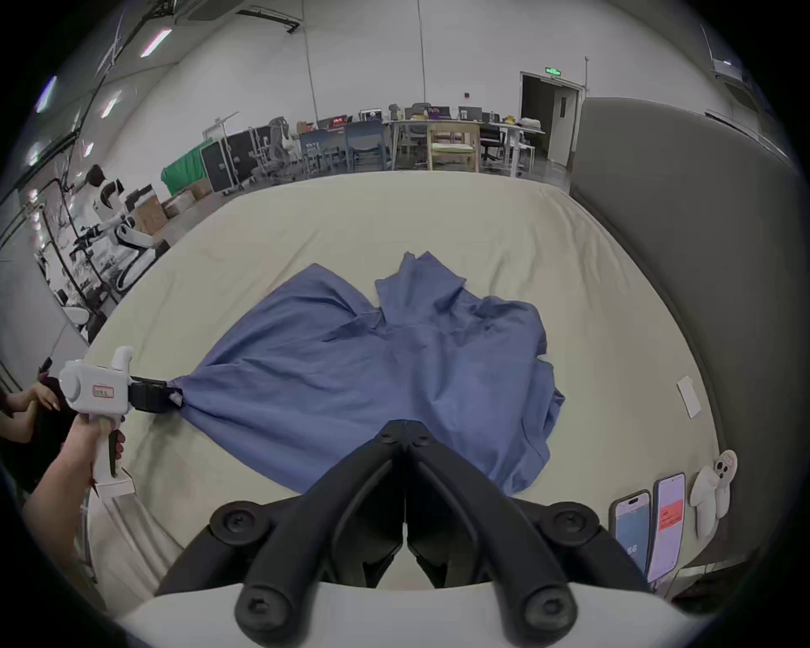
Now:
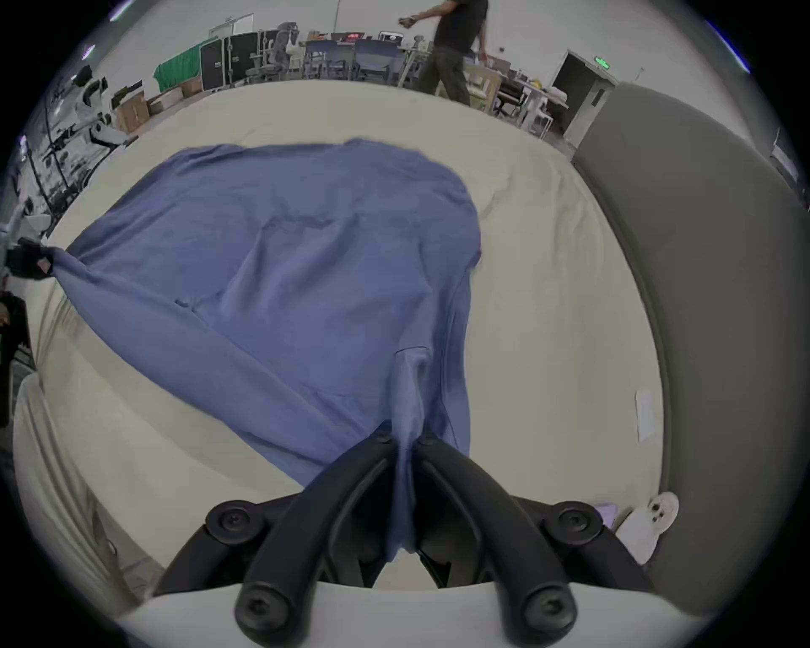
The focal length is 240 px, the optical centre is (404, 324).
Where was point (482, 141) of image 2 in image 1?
[498, 207]
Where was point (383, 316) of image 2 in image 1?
[505, 387]
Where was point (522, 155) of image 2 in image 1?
[531, 207]
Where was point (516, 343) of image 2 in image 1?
[582, 377]
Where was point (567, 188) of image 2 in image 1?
[576, 225]
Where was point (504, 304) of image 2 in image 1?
[567, 352]
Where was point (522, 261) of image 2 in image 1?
[568, 314]
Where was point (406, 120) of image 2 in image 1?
[433, 207]
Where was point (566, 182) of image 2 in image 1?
[574, 218]
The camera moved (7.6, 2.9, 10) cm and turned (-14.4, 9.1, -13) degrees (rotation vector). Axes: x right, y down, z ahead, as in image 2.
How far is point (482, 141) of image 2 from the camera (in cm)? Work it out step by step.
In image 1: (498, 207)
Lens distortion: too large to triangulate
Depth by eye ≈ 47.9 cm
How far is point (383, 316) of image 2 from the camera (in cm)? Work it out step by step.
In image 1: (505, 387)
Lens distortion: too large to triangulate
Depth by eye ≈ 17.4 cm
